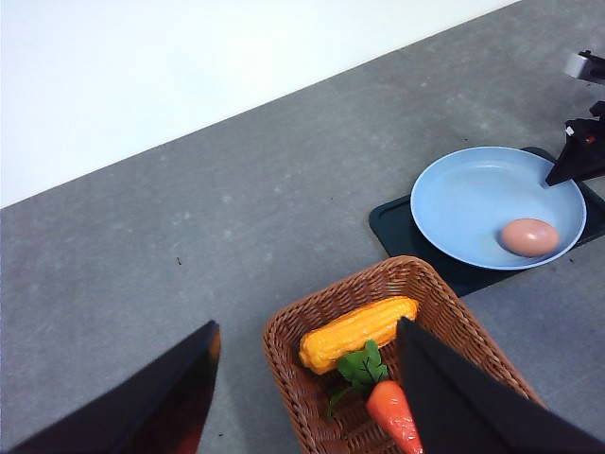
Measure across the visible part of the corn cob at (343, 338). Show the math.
Actual size ~ 13.9 cm
Edge pixels: (300, 359), (418, 304)
Size in pixels = sqrt((418 - 300)**2 + (359 - 304)**2) = 130 px
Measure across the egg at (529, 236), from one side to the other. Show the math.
Actual size ~ 4.7 cm
Edge pixels: (529, 218), (529, 256)
Size in pixels = 256 - 218 = 38 px
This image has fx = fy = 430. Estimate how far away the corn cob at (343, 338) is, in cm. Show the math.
Depth = focal length * actual size / size in pixels = 430 * 13.9 / 130 = 46.0 cm
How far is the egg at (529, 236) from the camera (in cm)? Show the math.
Depth = focal length * actual size / size in pixels = 430 * 4.7 / 38 = 53.2 cm
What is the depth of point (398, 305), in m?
0.458
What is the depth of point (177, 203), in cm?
69.8
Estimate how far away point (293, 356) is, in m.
0.459
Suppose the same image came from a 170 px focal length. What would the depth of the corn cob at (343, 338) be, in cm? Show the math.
Depth = focal length * actual size / size in pixels = 170 * 13.9 / 130 = 18.2 cm
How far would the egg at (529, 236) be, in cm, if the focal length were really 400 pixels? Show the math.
Depth = focal length * actual size / size in pixels = 400 * 4.7 / 38 = 49.5 cm
